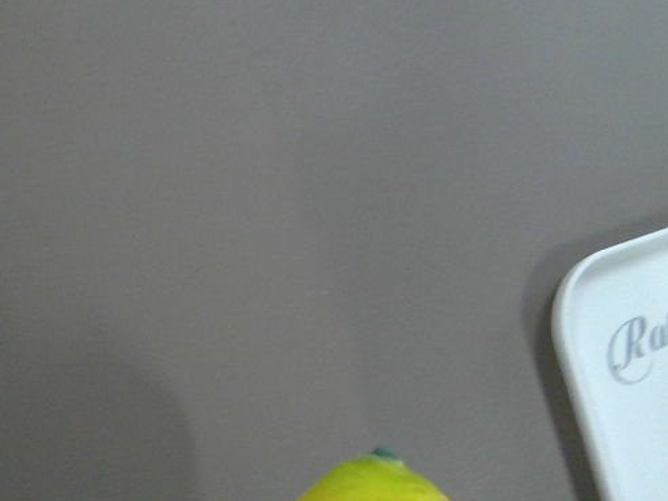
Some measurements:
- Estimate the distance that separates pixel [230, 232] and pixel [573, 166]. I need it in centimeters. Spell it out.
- nineteen centimetres
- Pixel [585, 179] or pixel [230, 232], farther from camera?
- pixel [585, 179]
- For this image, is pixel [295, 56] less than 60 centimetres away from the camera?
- yes
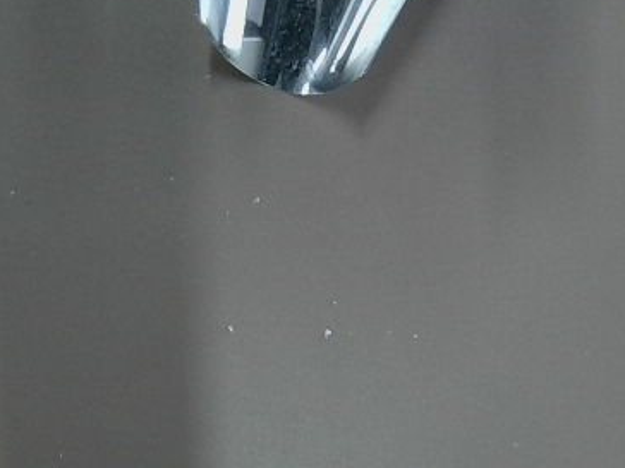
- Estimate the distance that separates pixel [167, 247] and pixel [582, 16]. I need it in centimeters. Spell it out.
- twenty centimetres
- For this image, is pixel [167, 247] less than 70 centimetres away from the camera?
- yes
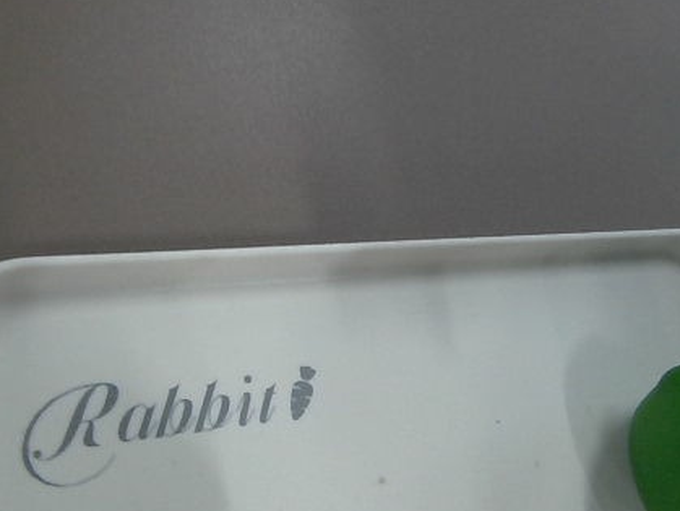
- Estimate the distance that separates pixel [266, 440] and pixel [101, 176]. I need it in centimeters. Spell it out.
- ten centimetres
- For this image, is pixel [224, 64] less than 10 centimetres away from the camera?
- no
